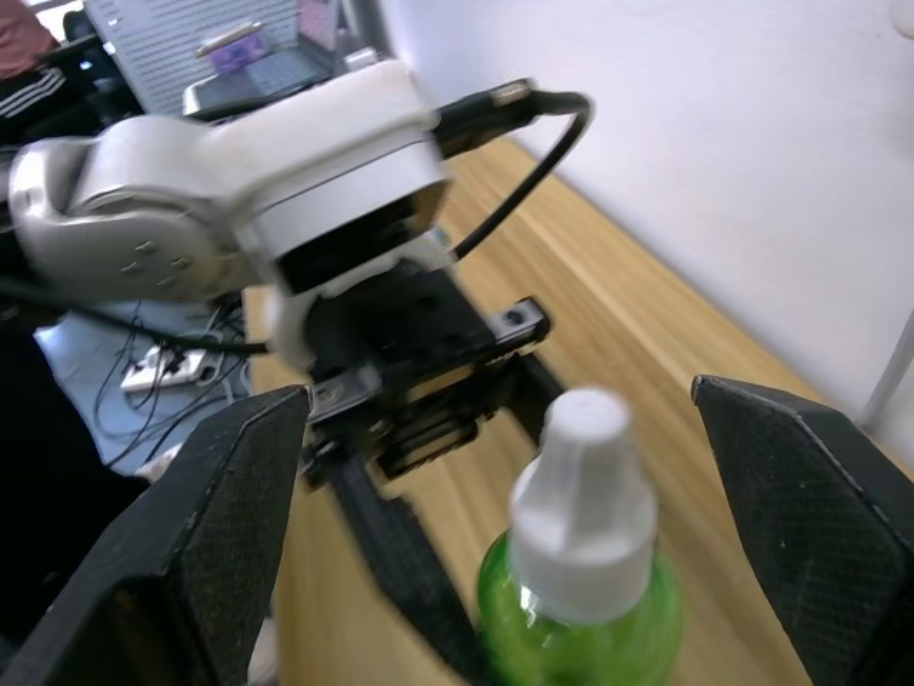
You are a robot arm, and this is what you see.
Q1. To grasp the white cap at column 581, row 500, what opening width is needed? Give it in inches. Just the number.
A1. 1.0

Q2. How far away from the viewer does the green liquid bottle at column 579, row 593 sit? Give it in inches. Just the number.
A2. 3.8

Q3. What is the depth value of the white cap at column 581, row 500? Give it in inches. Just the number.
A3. 3.5

